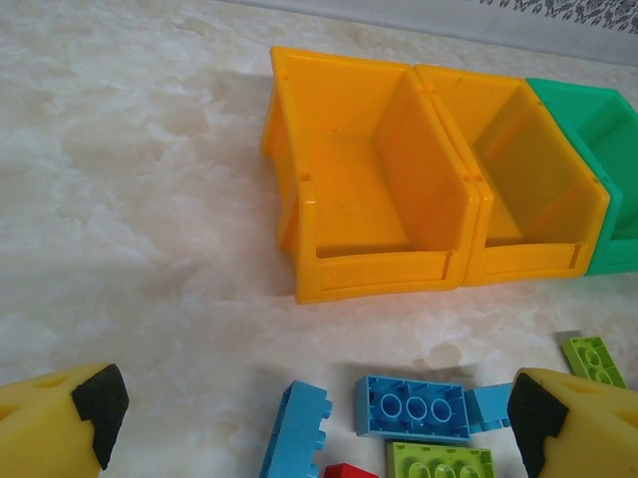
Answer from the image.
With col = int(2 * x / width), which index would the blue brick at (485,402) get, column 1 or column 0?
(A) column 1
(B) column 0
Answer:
A
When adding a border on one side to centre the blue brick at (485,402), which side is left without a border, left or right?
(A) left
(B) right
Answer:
A
